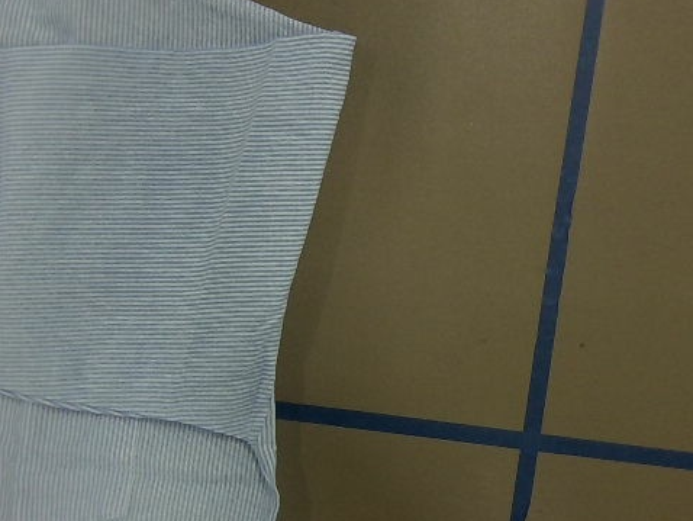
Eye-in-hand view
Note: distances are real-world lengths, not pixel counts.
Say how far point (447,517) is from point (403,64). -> Approximately 24.7 cm.
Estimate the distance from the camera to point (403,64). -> Approximately 36.5 cm.
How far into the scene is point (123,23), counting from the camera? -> Approximately 36.4 cm.
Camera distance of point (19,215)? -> Approximately 36.0 cm.
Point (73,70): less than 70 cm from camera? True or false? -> True.
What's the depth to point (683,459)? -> Approximately 36.0 cm.
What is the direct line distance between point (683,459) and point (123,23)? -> Approximately 38.4 cm.
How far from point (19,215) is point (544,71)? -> Approximately 29.0 cm.
